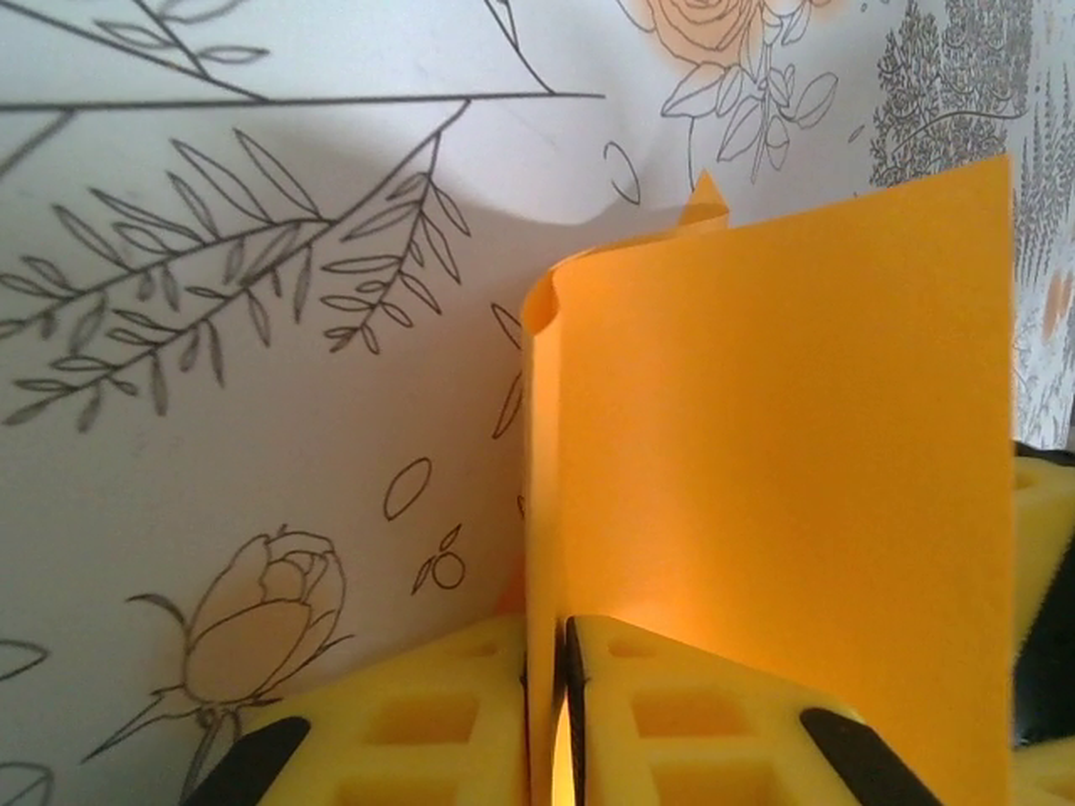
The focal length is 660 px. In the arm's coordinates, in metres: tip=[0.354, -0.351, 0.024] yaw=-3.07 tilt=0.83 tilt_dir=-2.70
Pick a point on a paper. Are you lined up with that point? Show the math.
Paper: pixel (770, 427)
Where the gripper would land if lowered vertically: (555, 643)
Error right in the picture ≈ 0.029 m
Error up in the picture ≈ 0.029 m
Picture right, in the arm's axes = (cos(yaw), sin(yaw)) = (cos(-3.07), sin(-3.07)) = (-0.997, -0.072)
Picture up, in the arm's axes = (-sin(yaw), cos(yaw)) = (0.072, -0.997)
Move = error right × picture right + error up × picture up = 0.029 × (-0.997, -0.072) + 0.029 × (0.072, -0.997) = (-0.027, -0.031) m
Goal = tip + move = (0.354, -0.351) + (-0.027, -0.031) = (0.327, -0.382) m
Distance to move = √((-0.027)² + (-0.031)²) = 0.041 m
Lined up (within 0.02 m)? 0.041 ≥ 0.02, so no
